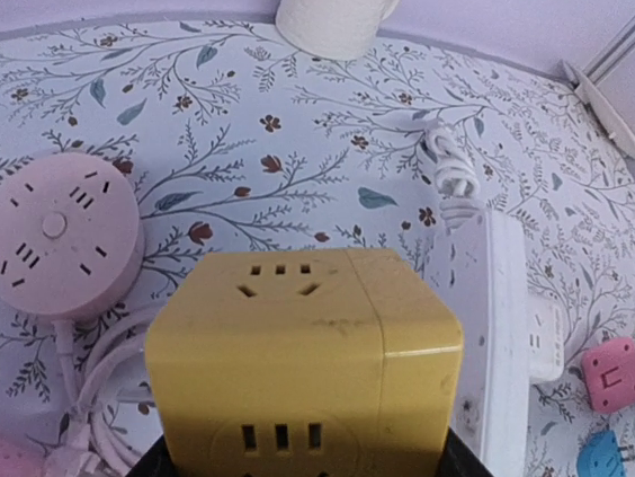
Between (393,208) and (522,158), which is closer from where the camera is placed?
(393,208)

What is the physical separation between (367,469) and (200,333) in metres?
0.044

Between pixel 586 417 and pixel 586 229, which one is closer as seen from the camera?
pixel 586 417

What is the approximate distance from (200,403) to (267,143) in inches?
9.36

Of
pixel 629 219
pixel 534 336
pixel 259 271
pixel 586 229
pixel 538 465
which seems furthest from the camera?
pixel 629 219

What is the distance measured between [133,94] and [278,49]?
14.3 cm

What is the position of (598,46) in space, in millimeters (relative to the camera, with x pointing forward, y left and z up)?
(509, -510, 349)

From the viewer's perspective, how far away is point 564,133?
0.449 m

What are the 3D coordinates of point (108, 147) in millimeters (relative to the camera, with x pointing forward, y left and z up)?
(238, 146, 65)

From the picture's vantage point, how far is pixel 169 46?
0.295 meters

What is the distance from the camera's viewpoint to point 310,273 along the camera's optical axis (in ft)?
0.298

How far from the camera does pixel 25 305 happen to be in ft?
0.511

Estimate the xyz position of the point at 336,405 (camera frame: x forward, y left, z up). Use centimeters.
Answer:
(6.6, -0.3, -3.0)

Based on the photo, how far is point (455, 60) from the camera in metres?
0.425

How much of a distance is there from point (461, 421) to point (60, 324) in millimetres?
211

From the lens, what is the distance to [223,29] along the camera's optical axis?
1.063ft

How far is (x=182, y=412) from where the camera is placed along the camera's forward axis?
2.52 inches

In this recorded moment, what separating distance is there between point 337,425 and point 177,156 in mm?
230

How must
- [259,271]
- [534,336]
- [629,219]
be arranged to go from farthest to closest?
[629,219] → [534,336] → [259,271]

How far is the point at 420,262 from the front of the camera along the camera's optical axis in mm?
275

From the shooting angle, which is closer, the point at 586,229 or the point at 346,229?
the point at 346,229

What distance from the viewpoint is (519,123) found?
0.411 metres

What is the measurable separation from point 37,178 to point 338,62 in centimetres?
28.2
